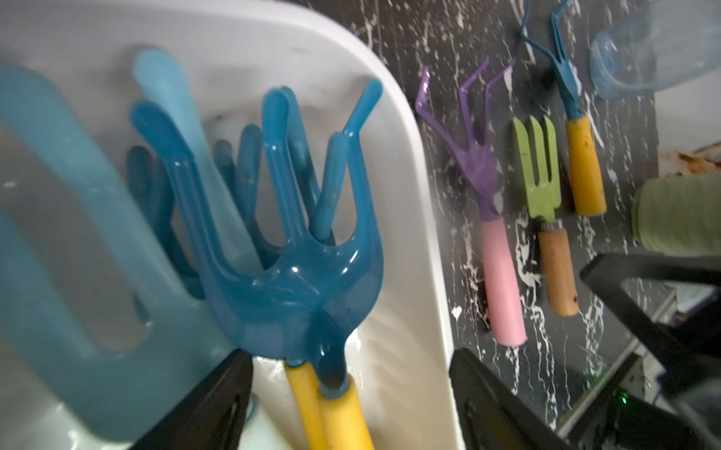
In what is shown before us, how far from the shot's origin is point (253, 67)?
0.094 metres

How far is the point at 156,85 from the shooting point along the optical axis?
2.93 inches

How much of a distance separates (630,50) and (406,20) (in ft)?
0.921

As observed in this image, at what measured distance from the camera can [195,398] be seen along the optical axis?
6.9cm

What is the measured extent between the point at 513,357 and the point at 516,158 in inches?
6.90

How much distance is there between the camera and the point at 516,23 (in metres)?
0.231

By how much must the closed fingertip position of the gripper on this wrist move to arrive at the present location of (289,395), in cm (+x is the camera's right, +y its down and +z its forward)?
(-3.5, 4.1, 4.5)

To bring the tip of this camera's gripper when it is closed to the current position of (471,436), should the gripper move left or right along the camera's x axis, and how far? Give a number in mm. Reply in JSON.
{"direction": "right", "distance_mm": 38}

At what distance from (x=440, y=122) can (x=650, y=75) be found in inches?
10.85

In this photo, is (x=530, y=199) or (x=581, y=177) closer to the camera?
(x=530, y=199)

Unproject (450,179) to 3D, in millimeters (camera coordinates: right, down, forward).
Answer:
(75, -30, 195)

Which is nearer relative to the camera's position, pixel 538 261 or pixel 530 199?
pixel 530 199

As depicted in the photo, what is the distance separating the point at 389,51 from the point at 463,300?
184 millimetres

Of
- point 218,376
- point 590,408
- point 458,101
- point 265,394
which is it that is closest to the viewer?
point 218,376

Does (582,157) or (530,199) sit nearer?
(530,199)

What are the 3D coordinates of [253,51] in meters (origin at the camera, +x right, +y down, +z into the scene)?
(-0.034, -0.054, 0.087)

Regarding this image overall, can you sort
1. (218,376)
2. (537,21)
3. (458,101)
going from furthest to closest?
(537,21), (458,101), (218,376)

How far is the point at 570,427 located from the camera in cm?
28.8

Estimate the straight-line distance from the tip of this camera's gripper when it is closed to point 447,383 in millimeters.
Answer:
57

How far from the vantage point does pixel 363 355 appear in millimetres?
163

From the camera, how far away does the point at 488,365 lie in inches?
8.74

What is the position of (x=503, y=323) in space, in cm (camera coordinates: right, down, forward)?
(12.3, 8.0, 20.6)

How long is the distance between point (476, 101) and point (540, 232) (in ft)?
0.452

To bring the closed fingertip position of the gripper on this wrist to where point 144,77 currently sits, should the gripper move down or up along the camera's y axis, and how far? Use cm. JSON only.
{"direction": "up", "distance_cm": 8.9}

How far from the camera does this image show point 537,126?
0.240m

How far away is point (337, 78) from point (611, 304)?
0.559ft

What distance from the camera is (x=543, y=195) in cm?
24.2
